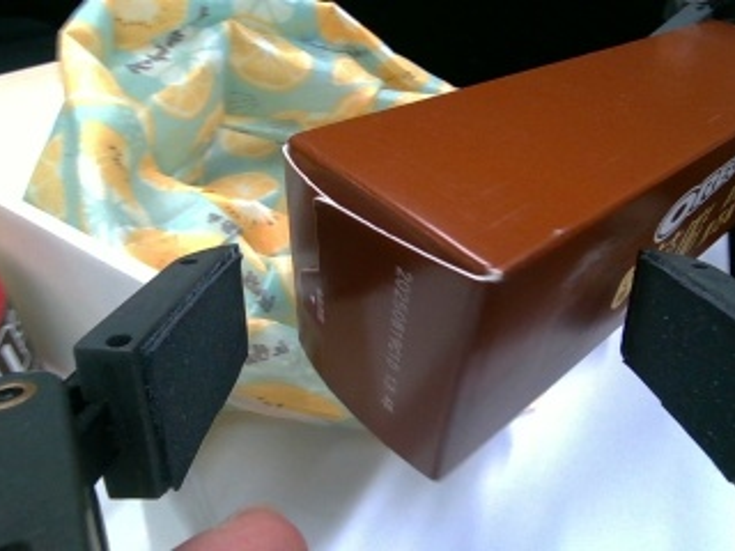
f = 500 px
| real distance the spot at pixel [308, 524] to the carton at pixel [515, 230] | 14.0 centimetres |
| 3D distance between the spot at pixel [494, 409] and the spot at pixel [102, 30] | 21.6 centimetres |
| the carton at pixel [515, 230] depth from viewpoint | 7.3 centimetres |
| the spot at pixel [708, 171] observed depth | 10.6 centimetres |
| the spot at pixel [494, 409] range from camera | 9.3 centimetres |
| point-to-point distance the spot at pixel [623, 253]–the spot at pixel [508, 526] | 13.0 centimetres |
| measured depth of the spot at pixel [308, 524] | 17.1 centimetres |
